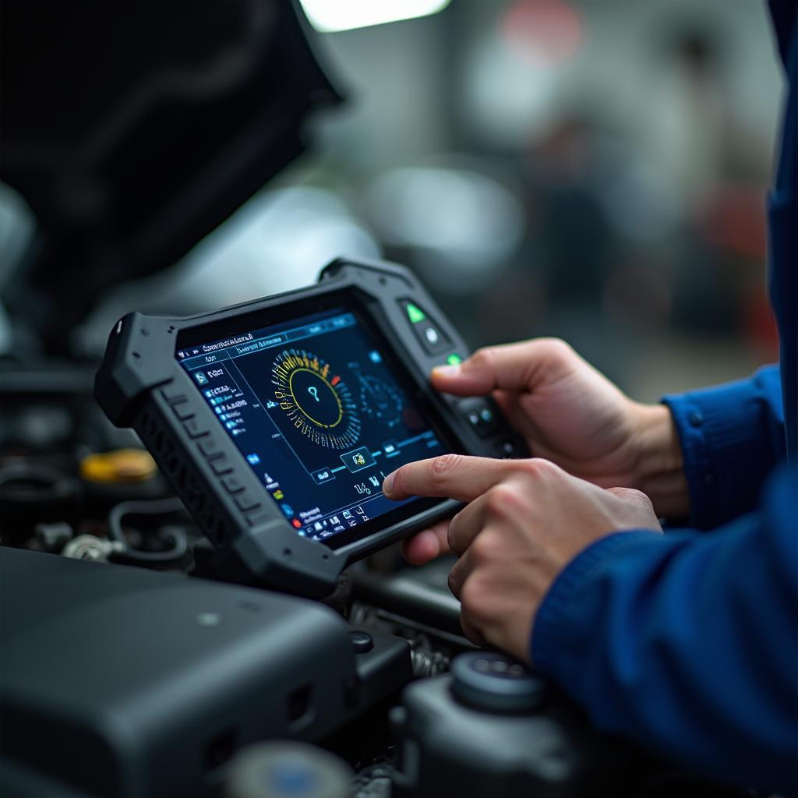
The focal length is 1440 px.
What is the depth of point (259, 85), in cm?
137.5
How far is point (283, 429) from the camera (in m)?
0.964
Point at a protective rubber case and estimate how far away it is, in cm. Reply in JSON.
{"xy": [226, 471], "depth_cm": 89.6}
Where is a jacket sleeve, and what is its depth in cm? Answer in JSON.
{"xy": [729, 443], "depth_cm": 116.7}
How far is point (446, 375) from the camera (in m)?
1.092
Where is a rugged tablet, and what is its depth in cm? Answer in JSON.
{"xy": [300, 420], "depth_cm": 97.8}
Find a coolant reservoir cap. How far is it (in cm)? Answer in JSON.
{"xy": [496, 683], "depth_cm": 78.5}
